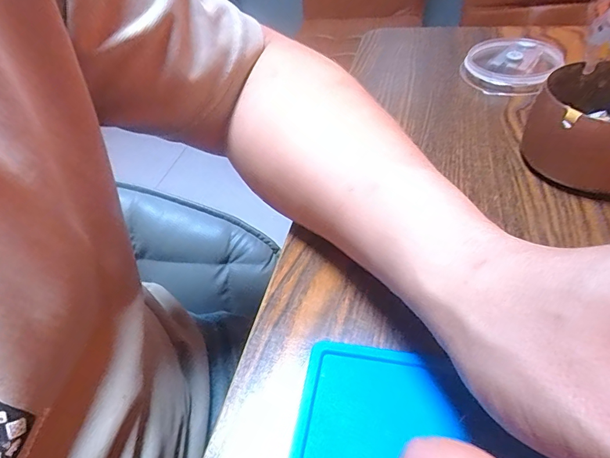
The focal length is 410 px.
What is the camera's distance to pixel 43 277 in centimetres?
20.3

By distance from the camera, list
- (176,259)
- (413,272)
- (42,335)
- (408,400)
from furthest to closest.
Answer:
(176,259)
(42,335)
(408,400)
(413,272)

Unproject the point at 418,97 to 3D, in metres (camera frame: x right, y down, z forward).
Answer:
(0.102, -0.117, 0.366)

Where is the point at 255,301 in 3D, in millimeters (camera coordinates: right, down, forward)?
(-66, 96, 542)

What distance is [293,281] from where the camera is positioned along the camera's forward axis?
0.232 metres

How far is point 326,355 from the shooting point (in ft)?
0.641

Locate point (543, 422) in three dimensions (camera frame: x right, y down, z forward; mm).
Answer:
(63, 51, 109)

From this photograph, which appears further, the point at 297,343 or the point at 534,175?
the point at 534,175

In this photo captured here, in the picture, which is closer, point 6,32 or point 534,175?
point 6,32

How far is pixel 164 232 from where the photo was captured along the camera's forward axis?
0.537m

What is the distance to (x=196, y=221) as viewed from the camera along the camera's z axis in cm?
54.4

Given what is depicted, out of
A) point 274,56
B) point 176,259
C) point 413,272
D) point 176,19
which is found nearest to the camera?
point 413,272

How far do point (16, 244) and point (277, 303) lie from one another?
12.7cm

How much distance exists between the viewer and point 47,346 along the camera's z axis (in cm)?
20.8

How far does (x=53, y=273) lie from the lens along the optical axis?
0.687ft

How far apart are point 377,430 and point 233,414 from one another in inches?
2.51

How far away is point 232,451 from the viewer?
17.3cm

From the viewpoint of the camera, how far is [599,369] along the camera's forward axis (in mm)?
99

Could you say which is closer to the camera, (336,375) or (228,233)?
(336,375)

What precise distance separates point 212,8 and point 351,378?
8.97 inches

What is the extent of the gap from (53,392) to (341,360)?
153 mm

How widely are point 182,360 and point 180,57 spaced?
27.4 cm

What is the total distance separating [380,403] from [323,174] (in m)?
0.114
